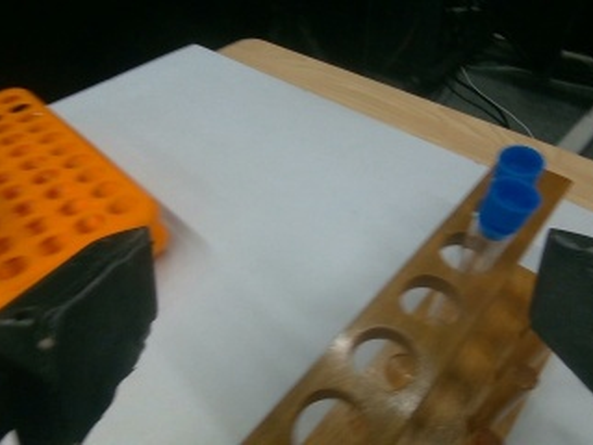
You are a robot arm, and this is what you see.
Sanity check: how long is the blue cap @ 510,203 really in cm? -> 2 cm
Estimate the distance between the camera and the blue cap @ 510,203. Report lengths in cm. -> 13 cm
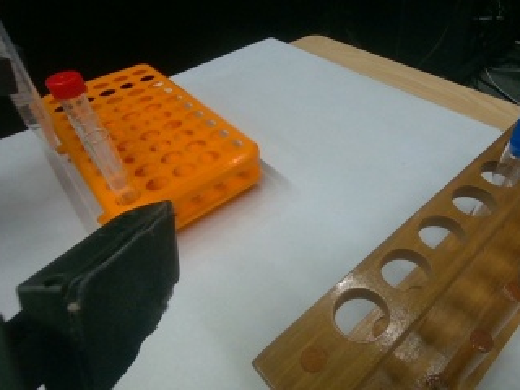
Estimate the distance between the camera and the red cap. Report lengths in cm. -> 22 cm
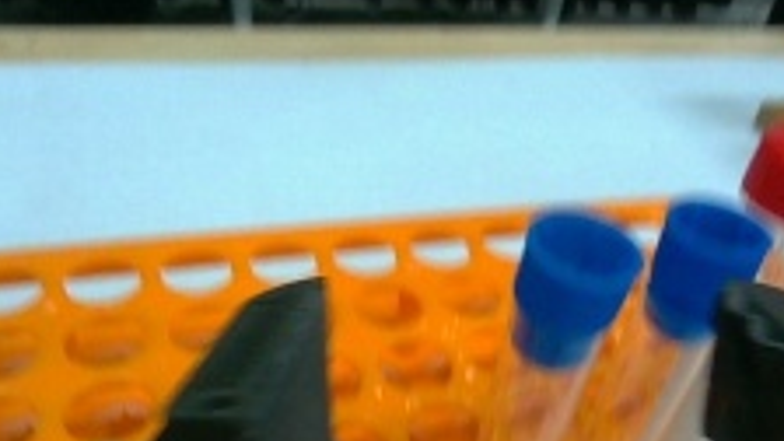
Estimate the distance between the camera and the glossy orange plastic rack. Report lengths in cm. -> 17 cm
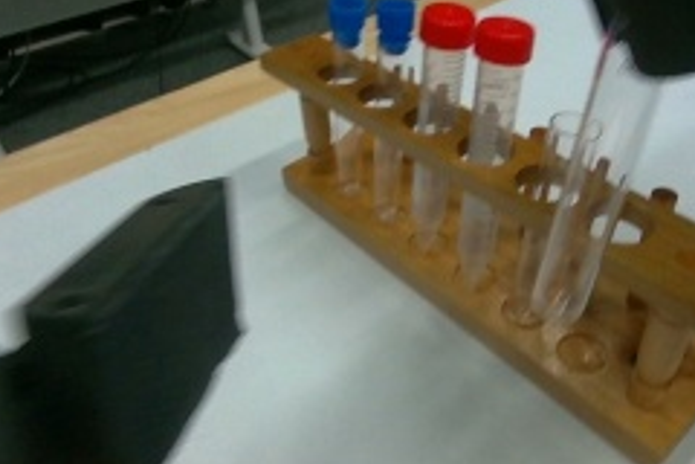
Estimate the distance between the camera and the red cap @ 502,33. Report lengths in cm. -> 22 cm
